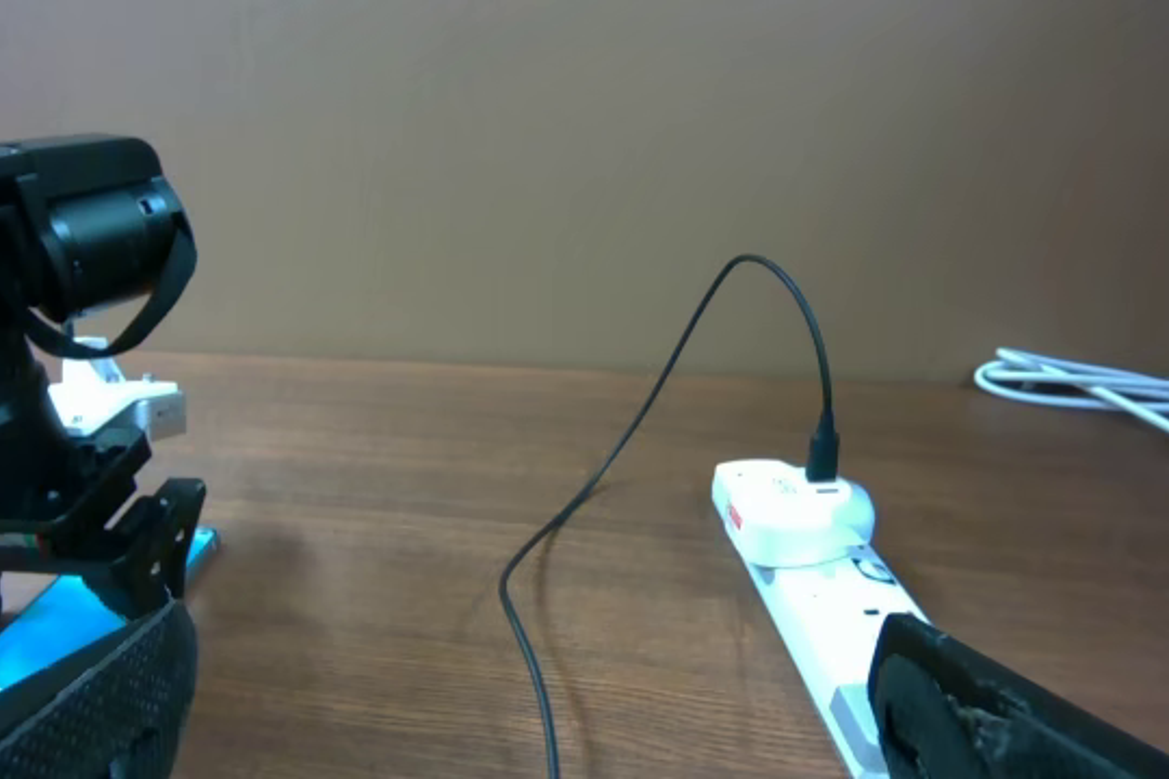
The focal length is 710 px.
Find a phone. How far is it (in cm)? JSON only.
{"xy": [24, 637], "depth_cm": 33.4}
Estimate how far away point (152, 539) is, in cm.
29.6
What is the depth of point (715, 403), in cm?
57.7
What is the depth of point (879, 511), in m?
0.440
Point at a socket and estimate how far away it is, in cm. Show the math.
Location: (823, 565)
Edges: (779, 633), (892, 575)
Span in pixels = √((892 − 779)² + (633 − 575)²) = 127 px
Real span ≈ 6.6 cm
Depth = focal length × real span ÷ span in pixels = 710 × 6.6 ÷ 127 = 36.9 cm
